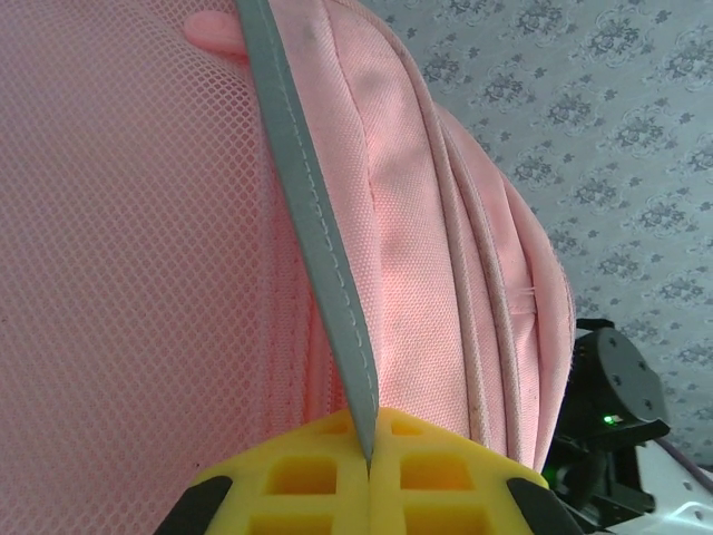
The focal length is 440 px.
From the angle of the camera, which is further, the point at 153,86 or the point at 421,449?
the point at 153,86

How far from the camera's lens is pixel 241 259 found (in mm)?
111

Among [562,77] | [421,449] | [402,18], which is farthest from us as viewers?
[402,18]

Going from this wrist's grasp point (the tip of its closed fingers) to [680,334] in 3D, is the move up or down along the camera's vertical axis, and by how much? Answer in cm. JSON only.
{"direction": "down", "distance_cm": 6.3}

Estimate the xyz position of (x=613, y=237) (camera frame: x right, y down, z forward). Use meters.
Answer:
(0.349, -0.042, 0.603)

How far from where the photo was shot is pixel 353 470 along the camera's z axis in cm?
6.5

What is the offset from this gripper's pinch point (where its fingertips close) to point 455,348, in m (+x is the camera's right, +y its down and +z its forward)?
(0.025, -0.013, 0.030)

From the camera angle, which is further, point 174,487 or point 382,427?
point 174,487

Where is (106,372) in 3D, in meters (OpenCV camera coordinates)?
(-0.062, 0.026, 0.106)

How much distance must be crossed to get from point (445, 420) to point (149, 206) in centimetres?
9.6

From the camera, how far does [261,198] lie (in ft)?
0.365

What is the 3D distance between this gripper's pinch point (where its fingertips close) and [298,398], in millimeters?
19

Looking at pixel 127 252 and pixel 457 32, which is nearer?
pixel 127 252

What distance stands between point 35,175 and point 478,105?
56.6 cm

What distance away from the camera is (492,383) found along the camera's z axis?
131 mm

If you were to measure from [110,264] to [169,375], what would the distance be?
1.27 inches

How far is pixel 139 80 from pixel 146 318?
0.219 ft

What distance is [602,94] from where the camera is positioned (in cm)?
52.5

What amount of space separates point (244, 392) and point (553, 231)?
613 mm

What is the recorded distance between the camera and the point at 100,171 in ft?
0.377

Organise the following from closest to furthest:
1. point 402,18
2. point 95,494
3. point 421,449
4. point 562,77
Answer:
point 421,449 < point 95,494 < point 562,77 < point 402,18

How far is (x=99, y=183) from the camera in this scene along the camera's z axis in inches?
4.50

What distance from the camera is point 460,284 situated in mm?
127

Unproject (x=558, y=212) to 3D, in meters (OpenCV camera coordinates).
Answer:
(0.278, -0.079, 0.615)

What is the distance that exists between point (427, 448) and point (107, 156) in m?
0.108

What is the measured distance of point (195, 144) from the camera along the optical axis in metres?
0.116

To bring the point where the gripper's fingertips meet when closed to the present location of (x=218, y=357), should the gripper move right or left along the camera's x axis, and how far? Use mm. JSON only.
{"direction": "left", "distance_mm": 37}
